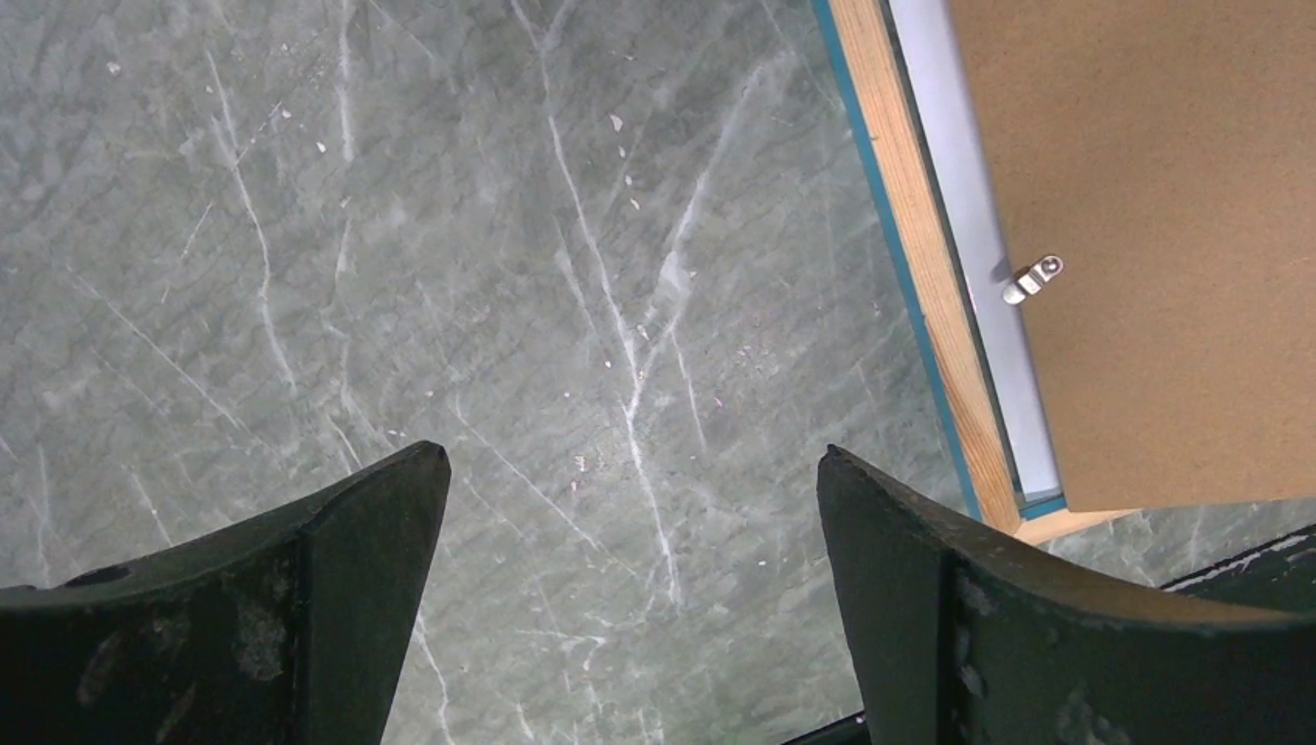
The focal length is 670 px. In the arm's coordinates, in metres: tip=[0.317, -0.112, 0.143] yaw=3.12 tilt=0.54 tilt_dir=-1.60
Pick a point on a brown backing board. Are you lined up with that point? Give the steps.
Brown backing board: at (1144, 97)
Spot straight below the gripper: (641, 307)
Gap right in the image ≈ 0.161 m
Gap up in the image ≈ 0.080 m
Image right, in the arm's axes = (cos(yaw), sin(yaw)) = (cos(3.12), sin(3.12)) = (-1.000, 0.022)
Image up, in the arm's axes = (-sin(yaw), cos(yaw)) = (-0.022, -1.000)
Move = gap right × image right + gap up × image up = 0.161 × (-1.000, 0.022) + 0.080 × (-0.022, -1.000) = (-0.163, -0.076) m
Target = tip + move = (0.317, -0.112) + (-0.163, -0.076) = (0.154, -0.188) m
Distance to move = √((-0.163)² + (-0.076)²) = 0.180 m
Lined up (within 0.02 m)? 0.180 ≥ 0.02, so no
